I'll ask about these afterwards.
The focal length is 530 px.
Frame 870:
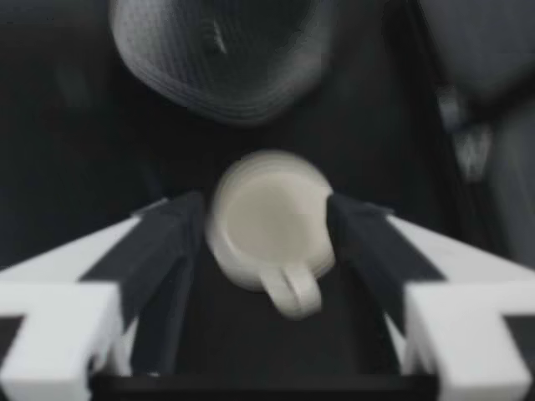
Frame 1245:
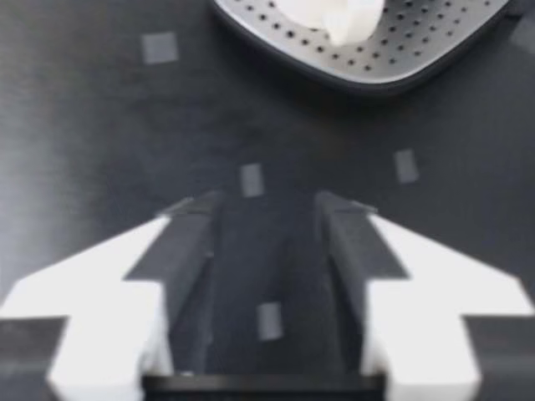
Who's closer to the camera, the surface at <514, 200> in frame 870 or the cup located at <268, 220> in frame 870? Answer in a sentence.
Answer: Between the surface at <514, 200> in frame 870 and the cup located at <268, 220> in frame 870, the lens is nearest to the cup located at <268, 220> in frame 870.
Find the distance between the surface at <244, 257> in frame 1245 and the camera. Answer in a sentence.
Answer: The distance between the lens and the surface at <244, 257> in frame 1245 is 29.7 cm.
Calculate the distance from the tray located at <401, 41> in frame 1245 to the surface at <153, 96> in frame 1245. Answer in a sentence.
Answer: The tray located at <401, 41> in frame 1245 and the surface at <153, 96> in frame 1245 sit about 14.5 cm from each other.
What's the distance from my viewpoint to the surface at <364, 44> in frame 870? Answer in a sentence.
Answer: Along the camera's viewing axis, the surface at <364, 44> in frame 870 is 49.7 cm out.
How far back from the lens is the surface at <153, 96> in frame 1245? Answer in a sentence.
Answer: The camera depth at the surface at <153, 96> in frame 1245 is 31.6 cm.
